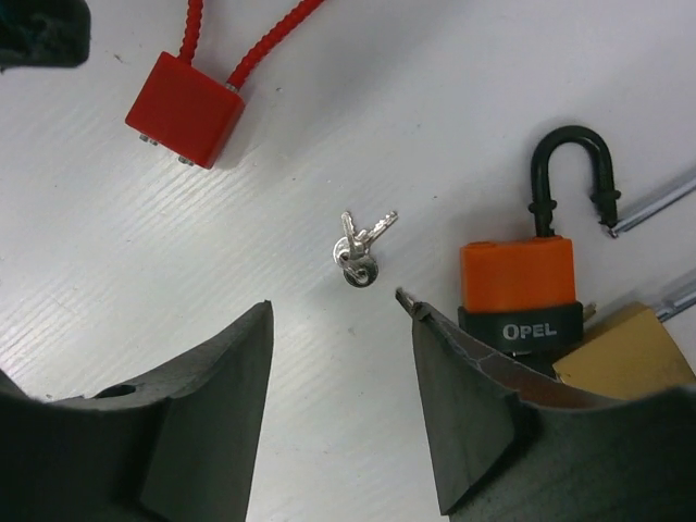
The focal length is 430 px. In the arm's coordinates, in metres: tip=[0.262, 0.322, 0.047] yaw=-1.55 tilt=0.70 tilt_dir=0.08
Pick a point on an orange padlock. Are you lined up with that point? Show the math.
Orange padlock: pixel (519, 277)
Going straight down, the gripper lands at: (347, 285)
Gap right in the image ≈ 0.065 m
Gap up in the image ≈ 0.009 m
Image right, in the arm's axes = (cos(yaw), sin(yaw)) = (cos(-1.55), sin(-1.55)) = (0.021, -1.000)
Image up, in the arm's axes = (-sin(yaw), cos(yaw)) = (1.000, 0.021)
Move = gap right · image right + gap up · image up = 0.065 · (0.021, -1.000) + 0.009 · (1.000, 0.021) = (0.010, -0.065) m
Goal = tip + move = (0.262, 0.322) + (0.010, -0.065) = (0.272, 0.257) m
Length of the move = √(0.010² + (-0.065)²) = 0.066 m
Lined up (within 0.02 m)? 0.066 ≥ 0.02, so no
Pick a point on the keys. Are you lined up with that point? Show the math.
Keys: pixel (358, 253)
Going straight down, the gripper lands at: (347, 285)
Gap right in the image ≈ 0.004 m
Gap up in the image ≈ 0.014 m
Image right, in the arm's axes = (cos(yaw), sin(yaw)) = (cos(-1.55), sin(-1.55)) = (0.021, -1.000)
Image up, in the arm's axes = (-sin(yaw), cos(yaw)) = (1.000, 0.021)
Move = gap right · image right + gap up · image up = 0.004 · (0.021, -1.000) + 0.014 · (1.000, 0.021) = (0.014, -0.004) m
Goal = tip + move = (0.262, 0.322) + (0.014, -0.004) = (0.276, 0.318) m
Length of the move = √(0.014² + (-0.004)²) = 0.015 m
Lined up (within 0.02 m)? 0.015 < 0.02, so yes
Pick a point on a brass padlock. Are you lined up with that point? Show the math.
Brass padlock: pixel (625, 360)
Going straight down, the gripper lands at: (347, 285)
Gap right in the image ≈ 0.112 m
Gap up in the image ≈ -0.026 m
Image right, in the arm's axes = (cos(yaw), sin(yaw)) = (cos(-1.55), sin(-1.55)) = (0.021, -1.000)
Image up, in the arm's axes = (-sin(yaw), cos(yaw)) = (1.000, 0.021)
Move = gap right · image right + gap up · image up = 0.112 · (0.021, -1.000) + (-0.026) · (1.000, 0.021) = (-0.024, -0.113) m
Goal = tip + move = (0.262, 0.322) + (-0.024, -0.113) = (0.238, 0.209) m
Length of the move = √((-0.024)² + (-0.113)²) = 0.116 m
Lined up (within 0.02 m)? 0.116 ≥ 0.02, so no
